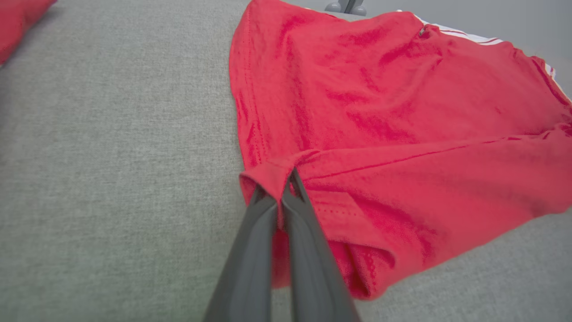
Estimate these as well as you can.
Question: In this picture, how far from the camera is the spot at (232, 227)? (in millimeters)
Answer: 114

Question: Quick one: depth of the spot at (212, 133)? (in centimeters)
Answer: 13.9

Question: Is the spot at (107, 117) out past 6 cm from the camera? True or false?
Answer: True.

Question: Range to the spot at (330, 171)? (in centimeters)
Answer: 12.7

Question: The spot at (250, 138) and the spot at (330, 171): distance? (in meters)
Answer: 0.053

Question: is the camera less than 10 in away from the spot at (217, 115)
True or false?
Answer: True.

